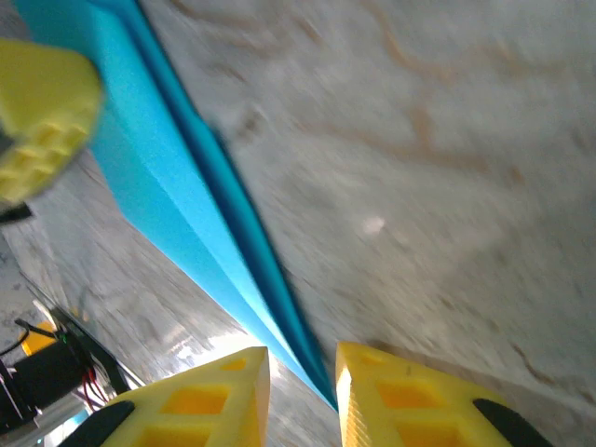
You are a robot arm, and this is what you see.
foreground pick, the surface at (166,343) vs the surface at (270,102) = surface at (270,102)
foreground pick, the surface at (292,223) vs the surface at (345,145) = surface at (345,145)
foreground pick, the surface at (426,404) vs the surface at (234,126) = surface at (426,404)
